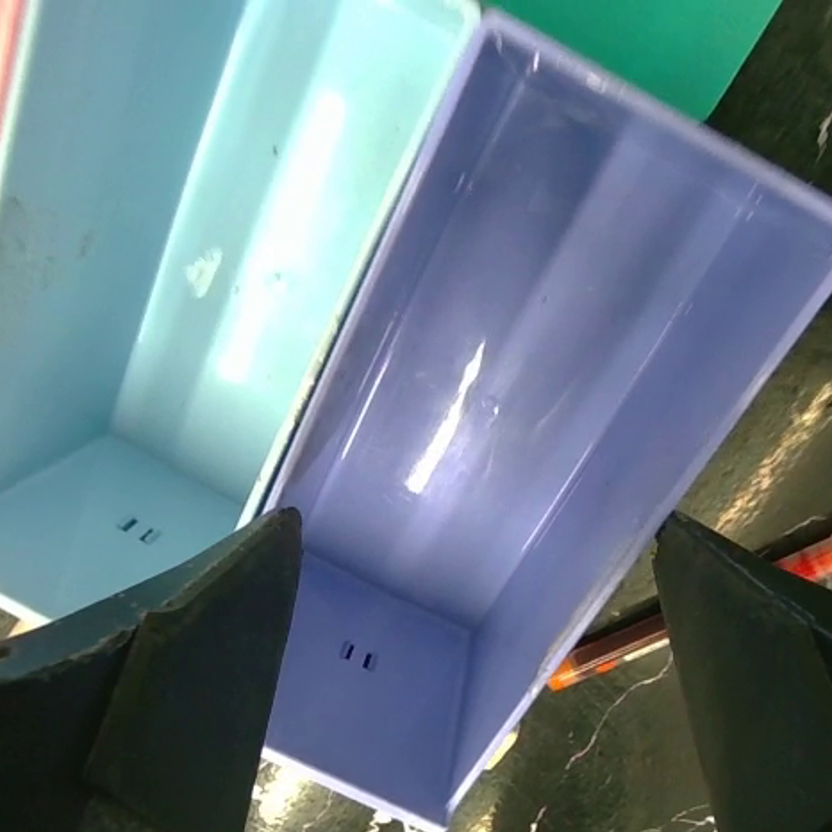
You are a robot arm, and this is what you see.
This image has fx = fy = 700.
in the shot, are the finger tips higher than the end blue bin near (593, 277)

No

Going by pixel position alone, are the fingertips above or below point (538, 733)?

Above

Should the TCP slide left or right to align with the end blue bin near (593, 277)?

Right

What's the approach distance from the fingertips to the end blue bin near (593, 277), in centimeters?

7.4 cm

